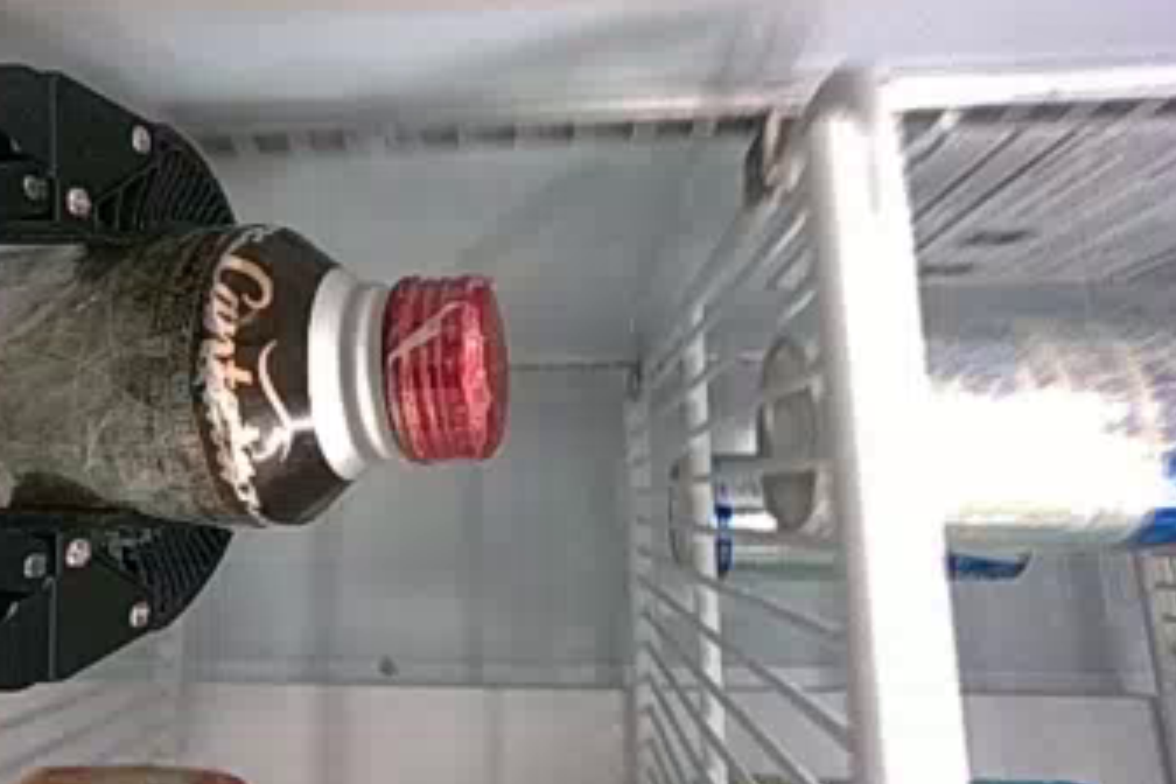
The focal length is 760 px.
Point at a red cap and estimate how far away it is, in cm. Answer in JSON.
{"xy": [446, 369], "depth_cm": 13.0}
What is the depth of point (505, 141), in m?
0.189
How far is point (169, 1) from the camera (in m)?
0.143
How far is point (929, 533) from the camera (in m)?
0.117
